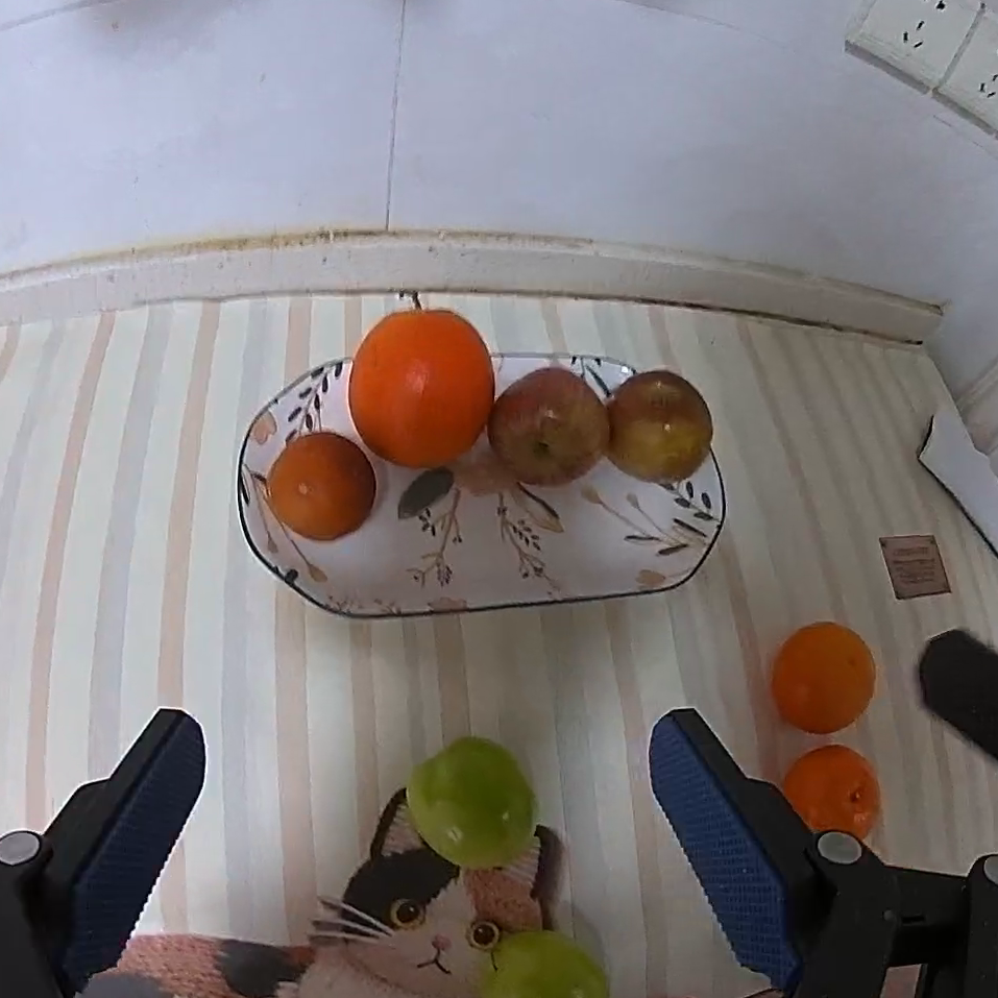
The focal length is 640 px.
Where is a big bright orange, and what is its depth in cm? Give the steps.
Pixel: (421, 373)
Edges: (421, 310), (421, 467)
Apparent span = 467 - 310 = 157 px
True span: about 8.1 cm
Distance = focal length * true span / apparent span = 640 * 8.1 / 157 = 33.0 cm
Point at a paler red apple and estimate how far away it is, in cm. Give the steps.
Pixel: (550, 426)
Edges: (514, 381), (583, 473)
Apparent span = sqrt((583 - 514)^2 + (473 - 381)^2) = 115 px
True span: about 6.0 cm
Distance = focal length * true span / apparent span = 640 * 6.0 / 115 = 33.4 cm
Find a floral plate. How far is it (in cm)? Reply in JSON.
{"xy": [457, 538], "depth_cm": 34.9}
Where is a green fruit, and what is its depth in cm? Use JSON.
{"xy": [468, 797], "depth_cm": 25.5}
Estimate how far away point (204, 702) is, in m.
0.307
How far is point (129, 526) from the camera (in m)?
0.343
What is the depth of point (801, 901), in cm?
6.1
